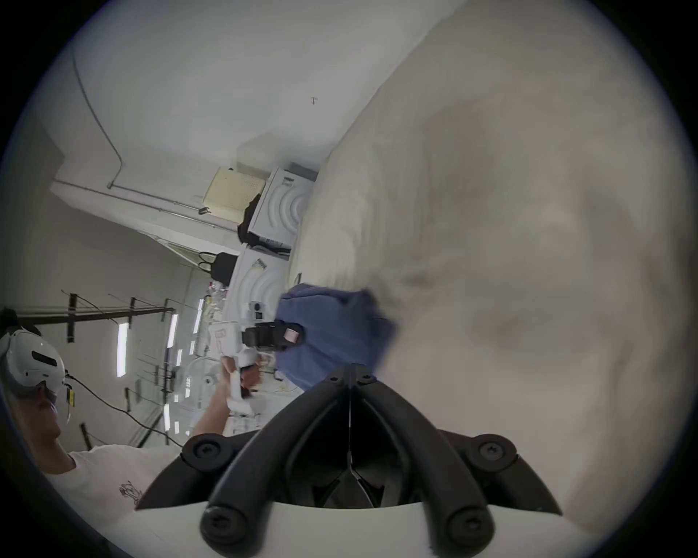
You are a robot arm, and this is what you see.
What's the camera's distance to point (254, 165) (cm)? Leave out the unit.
151.5

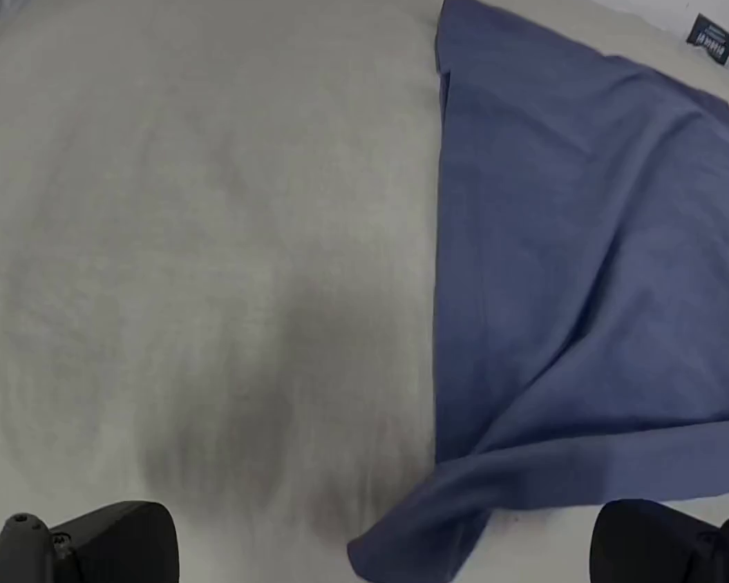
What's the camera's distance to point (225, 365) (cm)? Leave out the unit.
14.2

